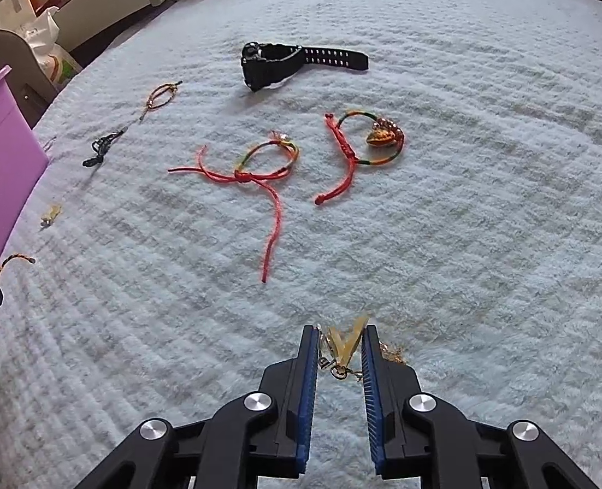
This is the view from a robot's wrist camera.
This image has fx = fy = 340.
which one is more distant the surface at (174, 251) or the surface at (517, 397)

surface at (174, 251)

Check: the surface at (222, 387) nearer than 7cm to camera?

nope

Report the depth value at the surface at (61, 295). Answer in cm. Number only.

23.8

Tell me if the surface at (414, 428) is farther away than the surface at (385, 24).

nope

